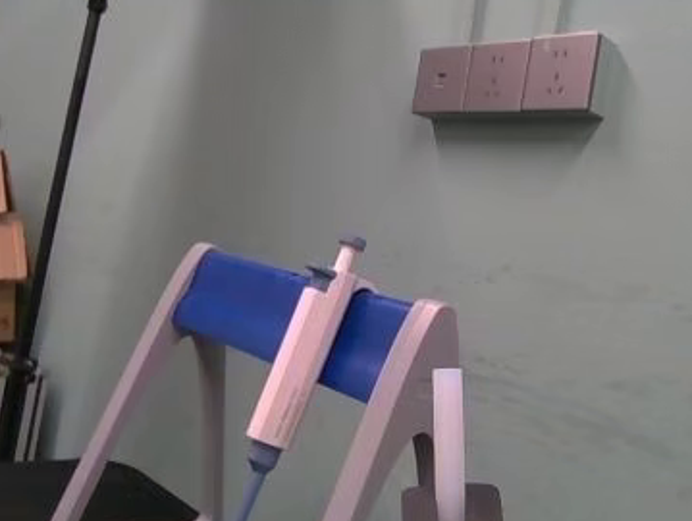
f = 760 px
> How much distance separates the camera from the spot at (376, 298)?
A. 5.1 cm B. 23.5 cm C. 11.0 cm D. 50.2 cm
D
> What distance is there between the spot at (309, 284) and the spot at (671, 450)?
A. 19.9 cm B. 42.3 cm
B
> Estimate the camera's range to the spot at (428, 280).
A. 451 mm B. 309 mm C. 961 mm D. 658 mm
C
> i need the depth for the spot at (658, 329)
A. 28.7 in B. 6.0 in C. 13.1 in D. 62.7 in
A
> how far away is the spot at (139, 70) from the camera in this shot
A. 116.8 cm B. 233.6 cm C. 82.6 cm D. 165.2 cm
D
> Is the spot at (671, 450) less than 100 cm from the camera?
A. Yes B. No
A
